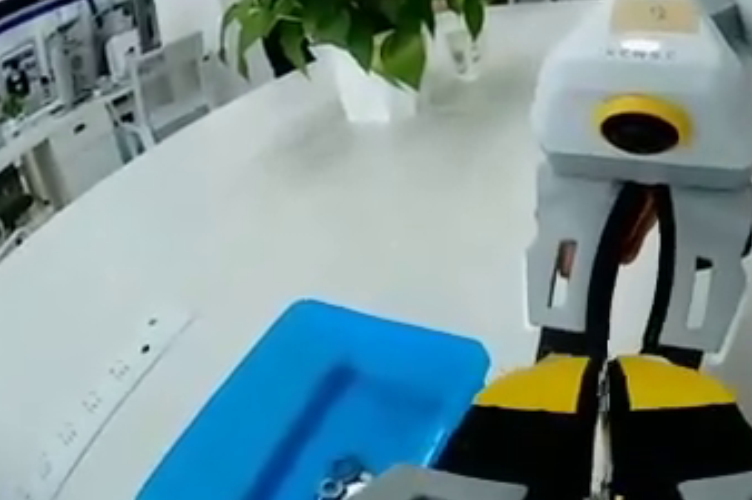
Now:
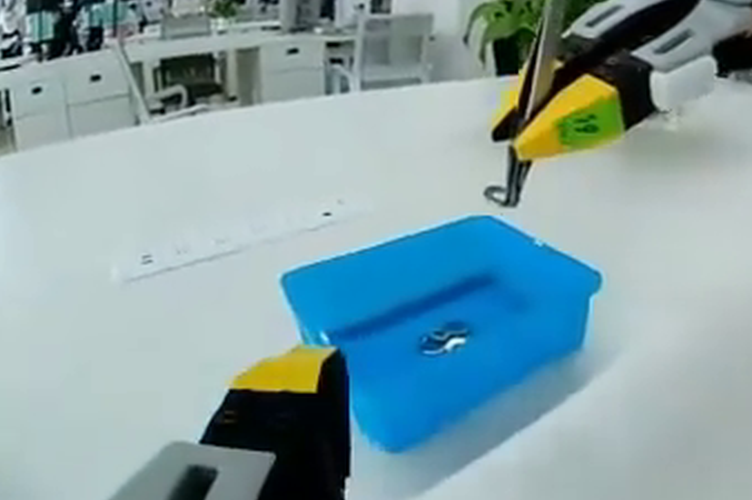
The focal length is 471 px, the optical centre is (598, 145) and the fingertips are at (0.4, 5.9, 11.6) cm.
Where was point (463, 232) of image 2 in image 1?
[291, 327]
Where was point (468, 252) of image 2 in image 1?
[308, 351]
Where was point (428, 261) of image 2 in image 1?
[272, 386]
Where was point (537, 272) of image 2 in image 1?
[397, 351]
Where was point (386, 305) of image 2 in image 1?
[253, 471]
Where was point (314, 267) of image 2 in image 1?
[161, 470]
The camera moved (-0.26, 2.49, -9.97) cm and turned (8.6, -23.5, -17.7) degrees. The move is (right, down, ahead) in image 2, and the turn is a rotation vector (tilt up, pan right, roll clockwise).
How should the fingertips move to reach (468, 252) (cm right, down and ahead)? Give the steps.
Same point in image 1: (308, 351)
Lens distortion: too large to triangulate
Depth: about 33.5 cm
Right of the camera: about -9.7 cm
Down from the camera: about 8.0 cm
Offset = (right, down, depth) - fingertips = (-9.7, 8.0, 33.5) - (0.4, 5.9, 11.6) = (-10.1, 2.1, 21.9) cm
Between the fingers? no
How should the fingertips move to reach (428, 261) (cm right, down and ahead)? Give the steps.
Same point in image 1: (272, 386)
Lens distortion: too large to triangulate
Depth: about 31.0 cm
Right of the camera: about -12.0 cm
Down from the camera: about 8.2 cm
Offset = (right, down, depth) - fingertips = (-12.0, 8.2, 31.0) - (0.4, 5.9, 11.6) = (-12.4, 2.3, 19.4) cm
Between the fingers? no
